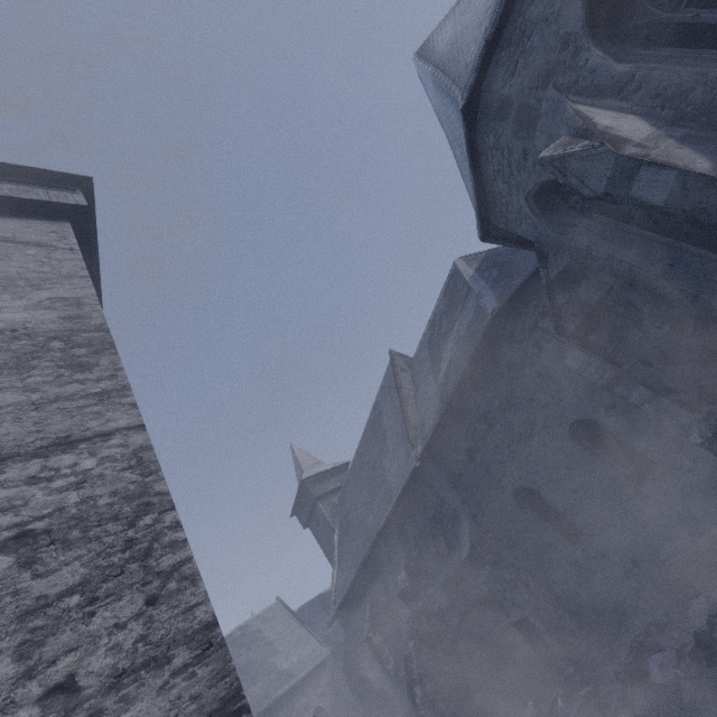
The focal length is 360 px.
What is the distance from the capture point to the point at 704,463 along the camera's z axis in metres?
7.62

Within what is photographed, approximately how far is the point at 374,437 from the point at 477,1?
56.4 ft

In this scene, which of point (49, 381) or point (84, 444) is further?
point (49, 381)

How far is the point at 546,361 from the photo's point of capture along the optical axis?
978cm

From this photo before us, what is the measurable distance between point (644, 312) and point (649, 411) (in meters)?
2.72

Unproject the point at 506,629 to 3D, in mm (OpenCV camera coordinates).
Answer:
(4807, 8761, 11609)

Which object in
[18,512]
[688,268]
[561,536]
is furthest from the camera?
[561,536]

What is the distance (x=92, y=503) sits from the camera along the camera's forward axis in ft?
11.3

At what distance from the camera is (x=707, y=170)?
334 cm

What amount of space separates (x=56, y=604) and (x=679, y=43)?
28.1ft

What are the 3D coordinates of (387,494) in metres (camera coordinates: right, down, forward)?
(1.26, 6.00, 15.80)

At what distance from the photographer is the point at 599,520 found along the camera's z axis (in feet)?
30.7

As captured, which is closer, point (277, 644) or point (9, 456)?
point (9, 456)

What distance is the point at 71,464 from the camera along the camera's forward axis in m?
3.69

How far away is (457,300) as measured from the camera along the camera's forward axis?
13930 millimetres

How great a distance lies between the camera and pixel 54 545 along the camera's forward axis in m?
3.08

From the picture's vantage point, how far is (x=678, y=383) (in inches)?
216

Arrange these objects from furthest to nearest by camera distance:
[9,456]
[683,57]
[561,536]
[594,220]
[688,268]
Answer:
[561,536], [594,220], [688,268], [683,57], [9,456]

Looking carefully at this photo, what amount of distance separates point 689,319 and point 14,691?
8.51 meters

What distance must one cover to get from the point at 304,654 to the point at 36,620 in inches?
1174

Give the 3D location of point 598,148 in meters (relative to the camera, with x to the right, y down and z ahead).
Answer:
(2.58, -2.25, 3.84)

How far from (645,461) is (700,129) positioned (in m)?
7.52

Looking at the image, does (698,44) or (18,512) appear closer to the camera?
(18,512)
